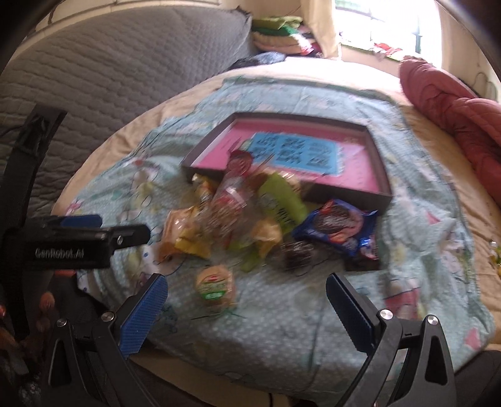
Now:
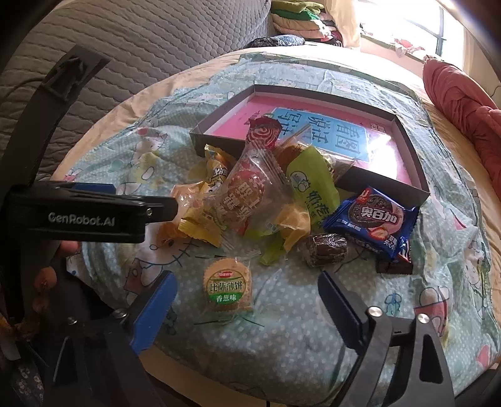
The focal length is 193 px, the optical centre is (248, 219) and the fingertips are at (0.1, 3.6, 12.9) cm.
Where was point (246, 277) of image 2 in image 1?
[229, 279]
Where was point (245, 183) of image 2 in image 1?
[224, 207]
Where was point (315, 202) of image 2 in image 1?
[284, 217]
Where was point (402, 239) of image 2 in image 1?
[362, 240]
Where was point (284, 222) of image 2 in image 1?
[258, 235]
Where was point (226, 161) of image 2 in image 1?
[212, 187]
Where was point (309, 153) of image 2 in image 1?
[274, 178]
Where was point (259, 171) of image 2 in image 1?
[234, 196]
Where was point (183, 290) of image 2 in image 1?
[182, 295]
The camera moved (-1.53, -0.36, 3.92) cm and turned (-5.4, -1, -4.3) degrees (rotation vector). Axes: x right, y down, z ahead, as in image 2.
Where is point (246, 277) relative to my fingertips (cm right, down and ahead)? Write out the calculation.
In image 1: (229, 279)
Lens distortion: small
With the camera's turn undone = (229, 279) rotated by (5.4, 1, 4.3) degrees = (229, 258)
Parallax in y = 258 − 277 = -19 px
Pixels from centre = 258 − 219 = 39 px
Depth = (focal length × move down − pixels from centre × move ahead) ÷ parallax = (193 × (-0.36) − 39 × 3.92) ÷ (-19) = (-69.48 − 152.88) ÷ (-19) = -222.36 ÷ (-19) = 11.7 cm
Right of the camera = (x − centre x) × depth ÷ focal length = (246 − 248) × 11.7 ÷ 193 = -0.1 cm
Down from the camera = (y − centre y) × depth ÷ focal length = (277 − 219) × 11.7 ÷ 193 = 3.5 cm
From the fingertips = (right, down, depth) − fingertips = (-0.1, 3.5, 11.7) − (0.1, 3.6, 12.9) = (-0.2, -0.1, -1.2) cm
Between the fingers? yes
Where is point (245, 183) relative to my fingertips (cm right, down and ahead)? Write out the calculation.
In image 1: (224, 207)
Lens distortion: small
With the camera's turn undone = (224, 207) rotated by (5.4, 1, 4.3) degrees = (229, 187)
Parallax in x = 229 − 245 = -16 px
Pixels from centre = 229 − 248 = -19 px
Depth = (focal length × move right − pixels from centre × move ahead) ÷ parallax = (193 × (-1.53) − (-19) × 3.92) ÷ (-16) = (-295.29 − (-74.48)) ÷ (-16) = -220.81 ÷ (-16) = 13.8 cm
Right of the camera = (x − centre x) × depth ÷ focal length = (245 − 248) × 13.8 ÷ 193 = -0.2 cm
Down from the camera = (y − centre y) × depth ÷ focal length = (183 − 219) × 13.8 ÷ 193 = -2.6 cm
From the fingertips = (right, down, depth) − fingertips = (-0.2, -2.6, 13.8) − (0.1, 3.6, 12.9) = (-0.3, -6.2, 0.9) cm
Between the fingers? no
